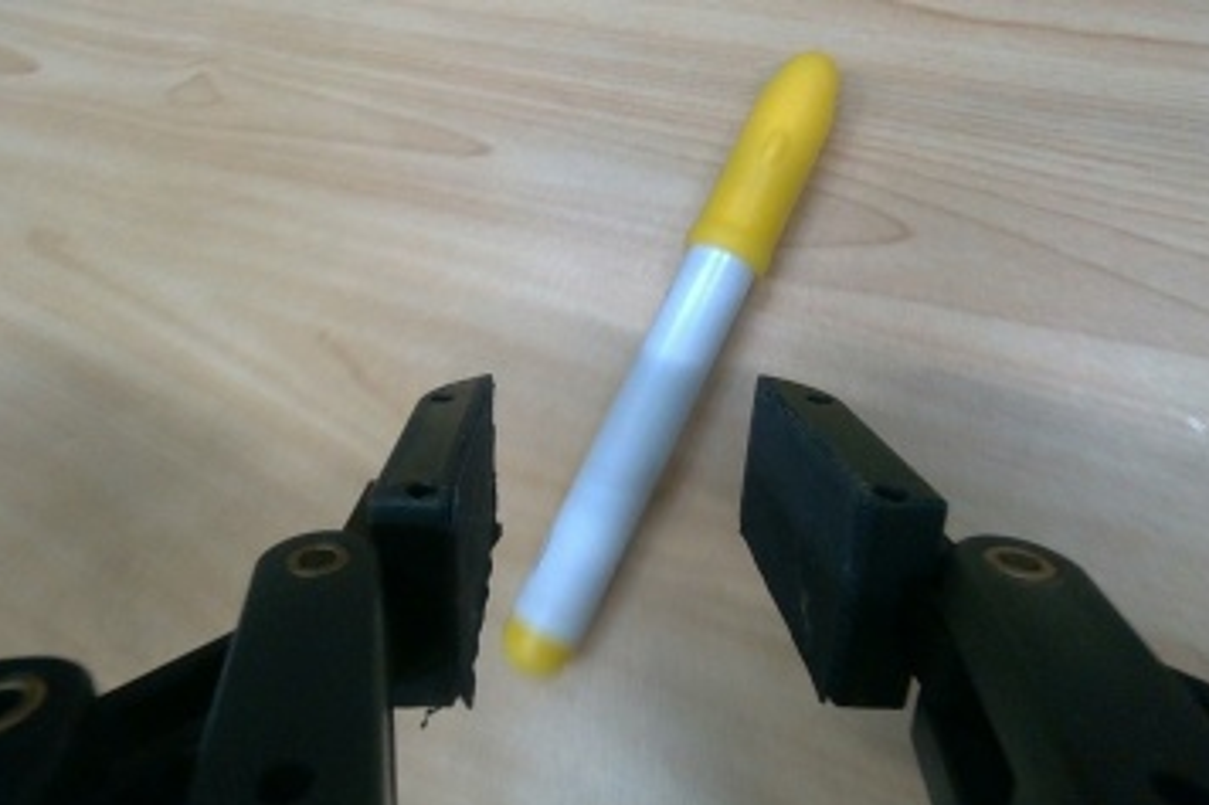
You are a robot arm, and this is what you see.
The distance from the camera to the yellow-capped white plastic marker located at [670, 365] is 5.6 inches.
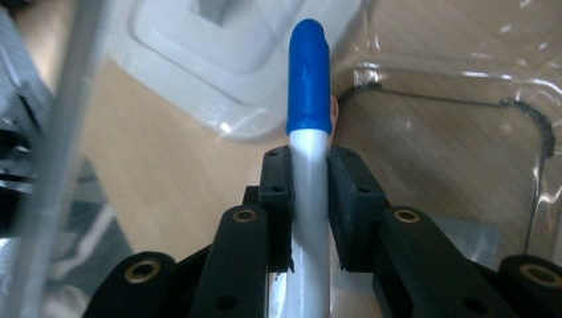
The distance from the camera to the blue cap located at [308, 74] is 4.4 inches.
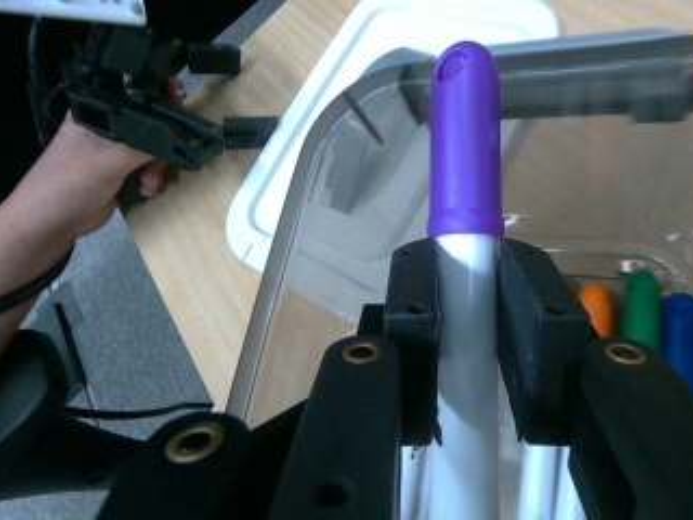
The distance from the camera to the purple-capped grey marker located at [464, 152] is 4.2 inches.
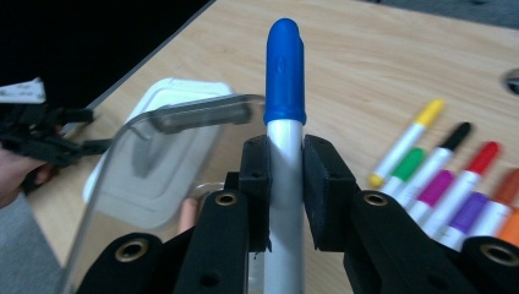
The distance from the camera to the blue cap located at [284, 74] is 4.5 inches.
